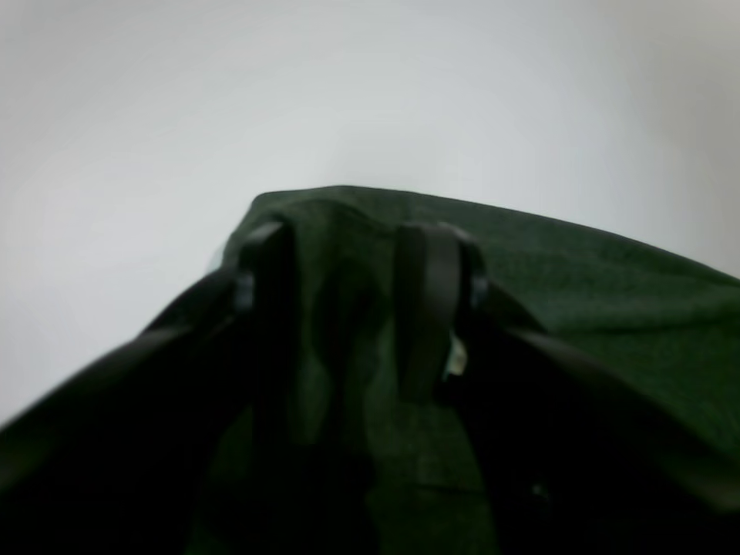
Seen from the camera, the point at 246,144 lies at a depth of 6 inches.
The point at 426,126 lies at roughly 7 inches from the camera.
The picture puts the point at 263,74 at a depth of 6 inches.
